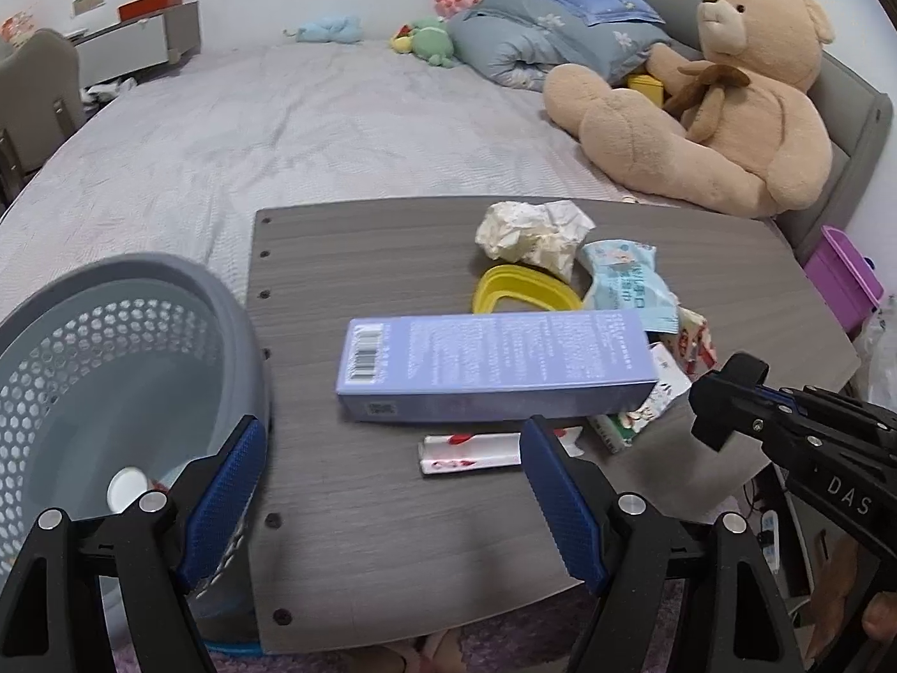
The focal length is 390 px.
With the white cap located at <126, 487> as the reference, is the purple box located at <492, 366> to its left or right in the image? Right.
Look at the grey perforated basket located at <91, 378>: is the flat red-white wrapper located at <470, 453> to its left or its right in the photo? Right.
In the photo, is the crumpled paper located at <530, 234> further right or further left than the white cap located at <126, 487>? Right.
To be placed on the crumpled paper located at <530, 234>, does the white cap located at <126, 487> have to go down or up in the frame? Up.
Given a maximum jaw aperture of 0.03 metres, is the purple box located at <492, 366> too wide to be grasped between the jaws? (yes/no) Yes.
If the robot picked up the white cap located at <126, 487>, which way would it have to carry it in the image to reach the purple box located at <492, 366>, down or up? Up.
